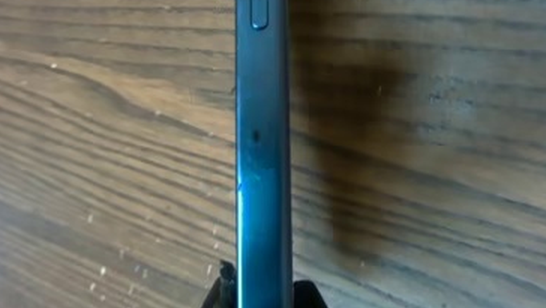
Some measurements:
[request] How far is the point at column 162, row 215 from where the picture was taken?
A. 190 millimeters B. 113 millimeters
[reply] A. 190 millimeters
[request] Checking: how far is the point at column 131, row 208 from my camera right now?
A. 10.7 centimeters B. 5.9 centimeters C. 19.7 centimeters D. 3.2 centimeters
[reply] C. 19.7 centimeters
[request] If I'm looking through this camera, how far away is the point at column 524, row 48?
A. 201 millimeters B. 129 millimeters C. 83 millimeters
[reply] B. 129 millimeters
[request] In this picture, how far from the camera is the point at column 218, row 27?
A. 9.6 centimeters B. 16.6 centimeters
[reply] B. 16.6 centimeters
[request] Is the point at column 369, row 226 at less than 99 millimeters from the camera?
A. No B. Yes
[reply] A. No
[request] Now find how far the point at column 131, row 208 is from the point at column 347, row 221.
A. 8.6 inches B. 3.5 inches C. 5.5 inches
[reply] B. 3.5 inches
